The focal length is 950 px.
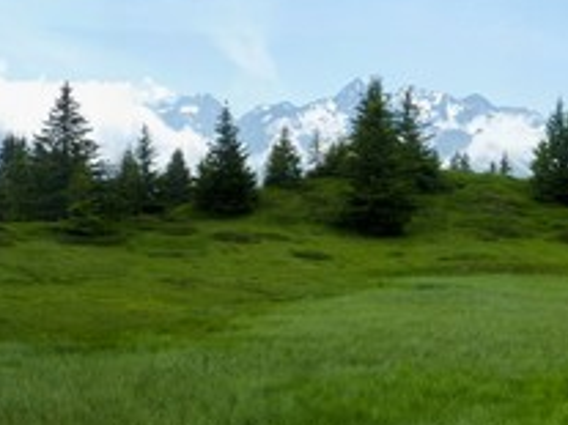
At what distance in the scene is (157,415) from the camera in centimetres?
2359

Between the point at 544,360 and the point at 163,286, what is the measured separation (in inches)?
1416

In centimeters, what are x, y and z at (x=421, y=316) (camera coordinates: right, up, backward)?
(697, -534, -4809)

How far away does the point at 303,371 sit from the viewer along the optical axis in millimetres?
30405

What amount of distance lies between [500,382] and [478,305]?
89.9 feet

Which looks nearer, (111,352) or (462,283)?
(111,352)

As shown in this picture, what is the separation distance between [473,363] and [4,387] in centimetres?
1513

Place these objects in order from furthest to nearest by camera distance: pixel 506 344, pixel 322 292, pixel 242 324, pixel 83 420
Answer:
pixel 322 292 → pixel 242 324 → pixel 506 344 → pixel 83 420

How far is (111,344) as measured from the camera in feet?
130

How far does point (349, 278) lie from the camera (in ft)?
250

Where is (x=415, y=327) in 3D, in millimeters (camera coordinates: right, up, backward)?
(5962, -5255, -42858)

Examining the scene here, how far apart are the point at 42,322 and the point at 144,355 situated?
12.1m

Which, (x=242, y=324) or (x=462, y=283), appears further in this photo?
(x=462, y=283)

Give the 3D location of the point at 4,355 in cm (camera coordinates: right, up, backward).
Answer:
(-1056, -540, -3539)

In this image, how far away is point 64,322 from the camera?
4531 centimetres

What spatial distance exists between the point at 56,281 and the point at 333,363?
37.4 meters

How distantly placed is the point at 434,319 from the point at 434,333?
6.09m

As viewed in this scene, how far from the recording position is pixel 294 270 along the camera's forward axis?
79702 millimetres

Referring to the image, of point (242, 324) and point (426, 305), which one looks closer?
point (242, 324)

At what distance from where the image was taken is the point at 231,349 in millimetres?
36253

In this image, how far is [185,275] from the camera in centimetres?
7125

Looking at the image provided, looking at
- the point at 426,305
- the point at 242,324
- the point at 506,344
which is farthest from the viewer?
the point at 426,305

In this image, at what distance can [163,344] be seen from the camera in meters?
38.8
